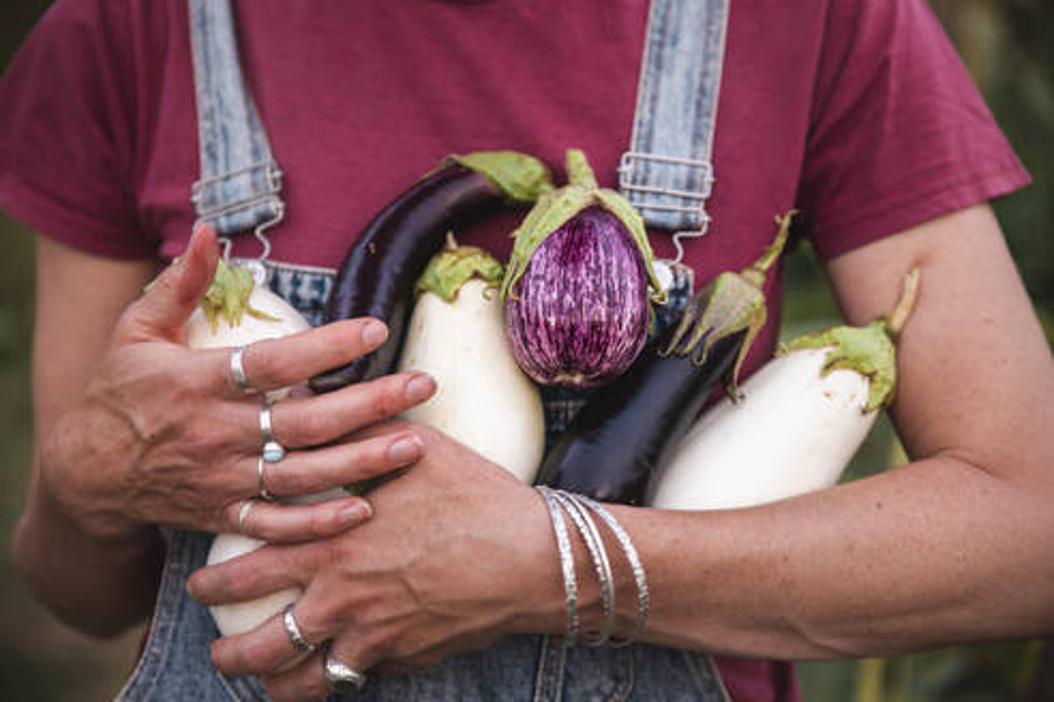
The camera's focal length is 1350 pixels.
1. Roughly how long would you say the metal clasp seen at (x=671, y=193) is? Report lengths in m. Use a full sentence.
The estimated length of the metal clasp seen at (x=671, y=193) is 0.051 meters.
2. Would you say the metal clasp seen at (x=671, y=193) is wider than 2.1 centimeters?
Yes.
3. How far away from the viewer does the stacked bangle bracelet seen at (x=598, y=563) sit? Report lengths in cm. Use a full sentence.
The stacked bangle bracelet seen at (x=598, y=563) is at a depth of 57.6 centimeters.
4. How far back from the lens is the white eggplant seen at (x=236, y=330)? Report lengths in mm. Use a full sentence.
The distance between the lens and the white eggplant seen at (x=236, y=330) is 607 millimeters.
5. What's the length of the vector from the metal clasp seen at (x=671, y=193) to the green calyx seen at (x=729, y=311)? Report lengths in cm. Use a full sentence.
In the real scene, the metal clasp seen at (x=671, y=193) and the green calyx seen at (x=729, y=311) are separated by 6.4 centimeters, point to point.
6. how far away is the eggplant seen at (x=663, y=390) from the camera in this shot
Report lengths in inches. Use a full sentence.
The eggplant seen at (x=663, y=390) is at a depth of 23.9 inches.
